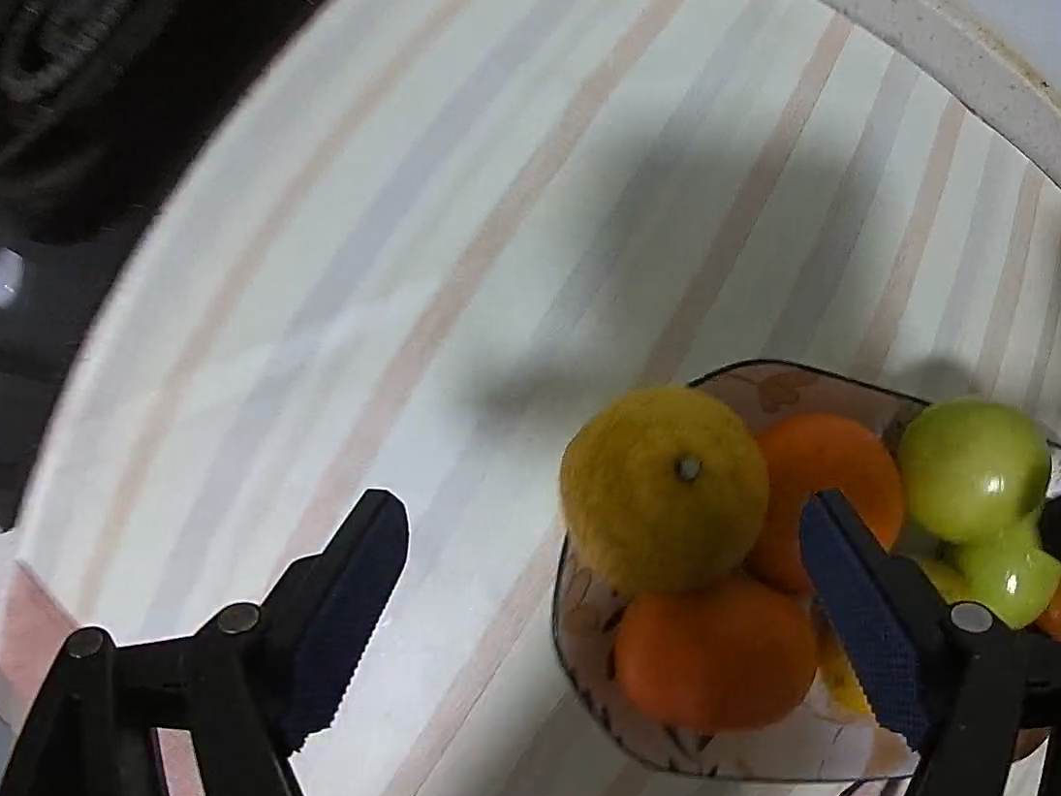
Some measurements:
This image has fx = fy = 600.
### Suppose the picture is rotated 270 degrees counterclockwise. Is the orange at 722,656 then in the top or bottom half?
bottom

### If you were aiming the camera, would you swing it right or left to put the orange at 722,656 dead centre?
right

